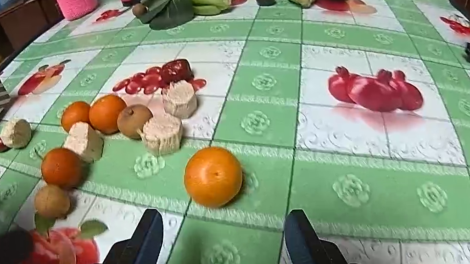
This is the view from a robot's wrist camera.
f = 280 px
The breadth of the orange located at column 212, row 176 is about 3.3 cm.
